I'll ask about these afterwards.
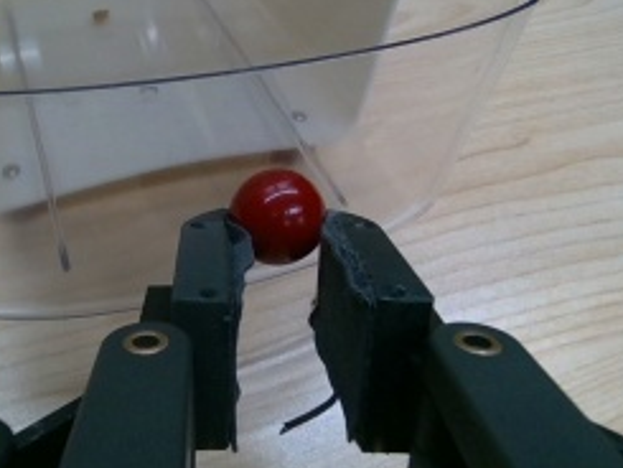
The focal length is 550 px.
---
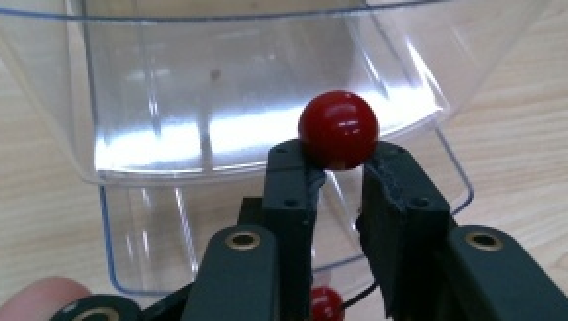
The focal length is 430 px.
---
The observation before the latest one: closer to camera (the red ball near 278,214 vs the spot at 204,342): the spot at 204,342
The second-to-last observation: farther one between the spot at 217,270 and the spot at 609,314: the spot at 609,314
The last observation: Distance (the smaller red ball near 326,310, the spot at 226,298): 7.5 cm
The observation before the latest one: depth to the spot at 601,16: 31.8 cm
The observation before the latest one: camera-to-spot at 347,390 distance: 8.9 cm
